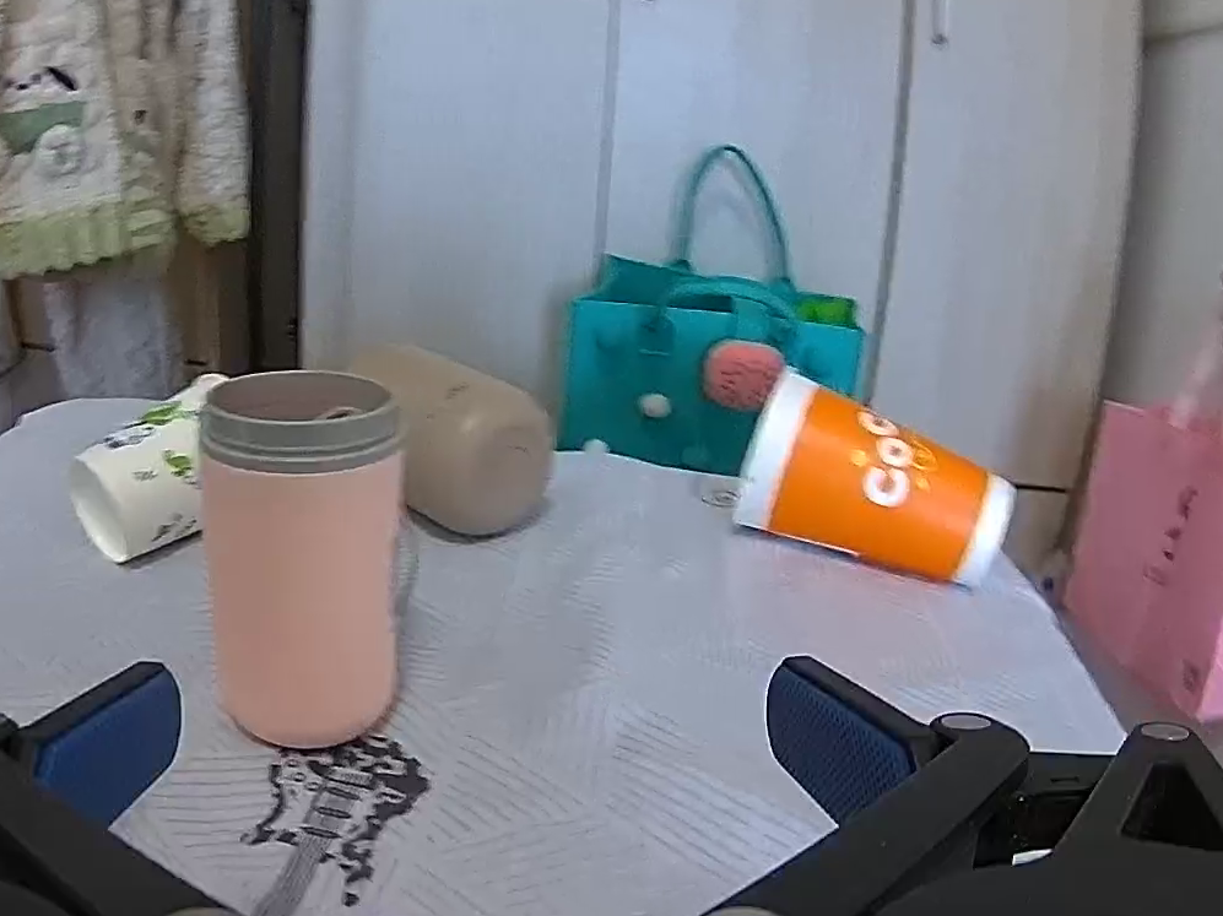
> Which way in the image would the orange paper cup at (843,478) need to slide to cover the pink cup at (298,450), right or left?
left
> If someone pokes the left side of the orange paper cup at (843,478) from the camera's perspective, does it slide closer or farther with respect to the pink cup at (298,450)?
farther
